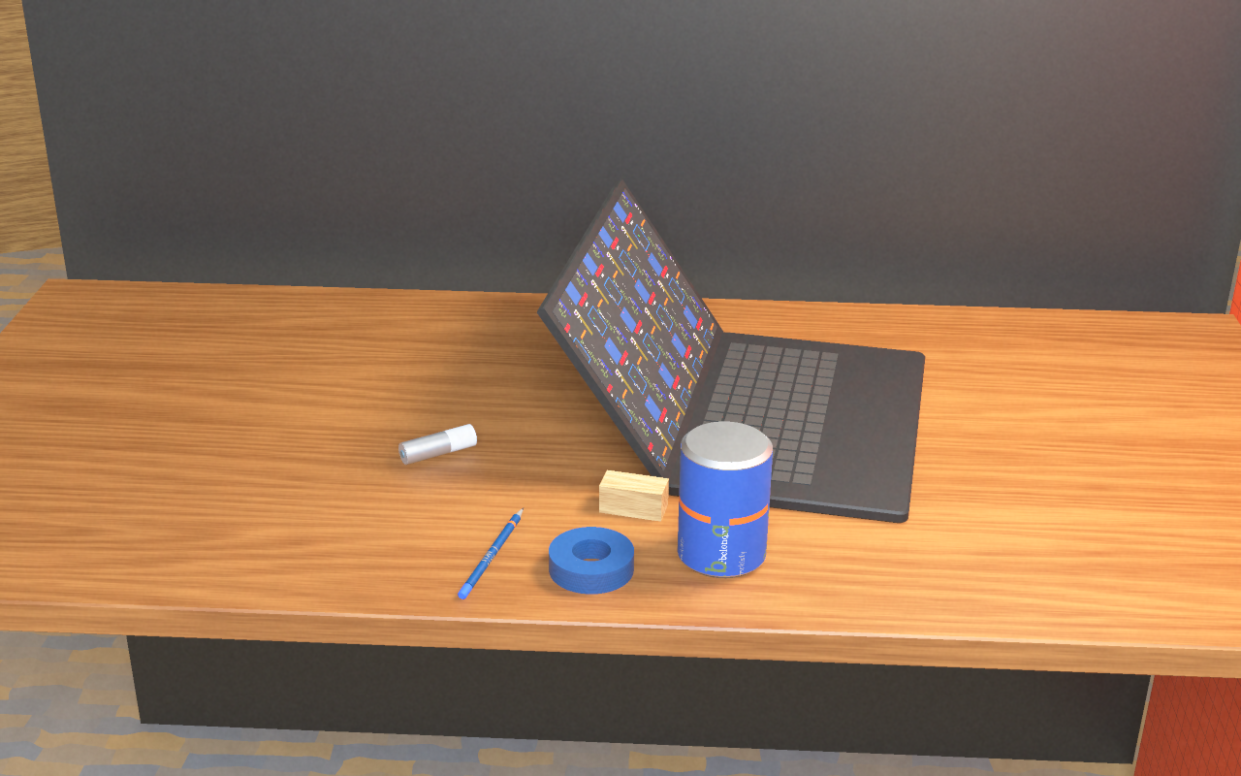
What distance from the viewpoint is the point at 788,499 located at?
4.616 ft

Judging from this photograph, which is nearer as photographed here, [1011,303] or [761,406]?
[761,406]

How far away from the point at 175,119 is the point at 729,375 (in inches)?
27.80

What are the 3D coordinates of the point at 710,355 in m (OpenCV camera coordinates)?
(0.091, -0.033, 1.639)

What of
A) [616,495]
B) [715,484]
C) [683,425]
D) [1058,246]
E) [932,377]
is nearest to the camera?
[715,484]

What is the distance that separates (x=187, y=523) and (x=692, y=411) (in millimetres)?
476

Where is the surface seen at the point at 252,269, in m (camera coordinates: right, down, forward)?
(-0.433, -0.140, 1.898)

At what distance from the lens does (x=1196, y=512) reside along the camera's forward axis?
55.73 inches

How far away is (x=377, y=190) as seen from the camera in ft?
6.048

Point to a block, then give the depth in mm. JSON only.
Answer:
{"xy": [633, 496], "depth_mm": 1389}

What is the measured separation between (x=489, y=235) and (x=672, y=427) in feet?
1.565

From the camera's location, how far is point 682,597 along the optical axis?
51.01 inches

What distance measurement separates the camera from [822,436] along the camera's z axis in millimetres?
1503

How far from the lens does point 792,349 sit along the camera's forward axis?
1660 millimetres

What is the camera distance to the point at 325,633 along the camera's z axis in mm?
1280

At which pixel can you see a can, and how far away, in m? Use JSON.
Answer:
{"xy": [724, 499], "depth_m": 1.279}

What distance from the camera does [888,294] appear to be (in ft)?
6.143

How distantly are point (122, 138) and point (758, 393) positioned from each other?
79.7 centimetres

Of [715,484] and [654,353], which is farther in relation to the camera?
[654,353]
